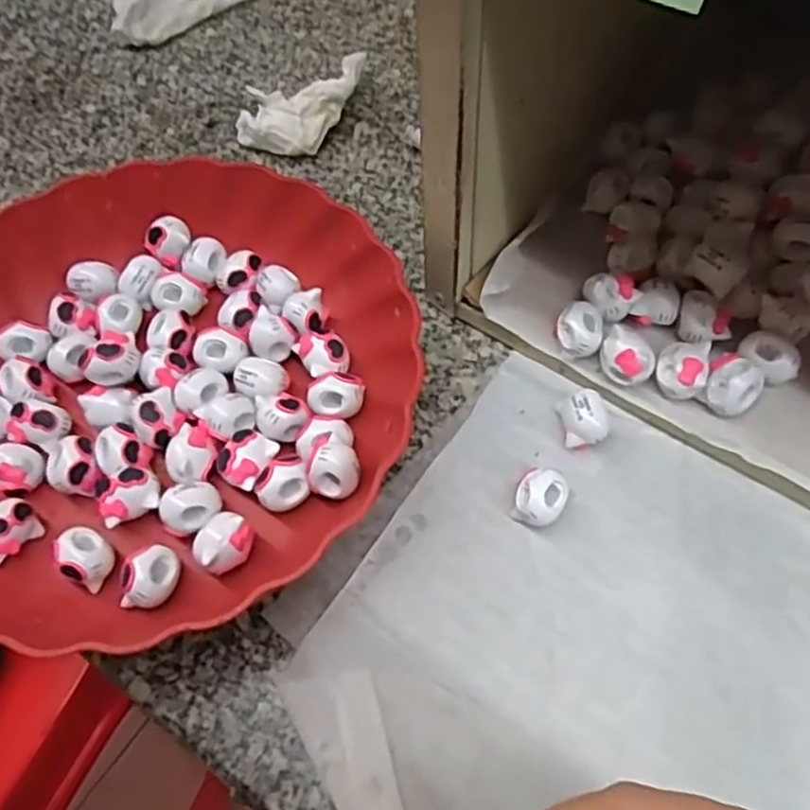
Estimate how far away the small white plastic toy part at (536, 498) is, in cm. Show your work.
Edge pixels: (539, 467), (539, 528)
True size ≈ 2.6 cm
Size in pixels = 528 − 467 = 61 px
Focal length ≈ 740 px
Depth = focal length × true size / size in pixels = 740 × 2.6 / 61 = 31.5 cm
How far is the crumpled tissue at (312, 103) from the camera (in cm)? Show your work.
Edge pixels: (235, 124), (356, 86)
True size ≈ 7.6 cm
Size in pixels = √((356 − 235)² + (124 − 86)²) = 127 px
Depth = focal length × true size / size in pixels = 740 × 7.6 / 127 = 44.3 cm
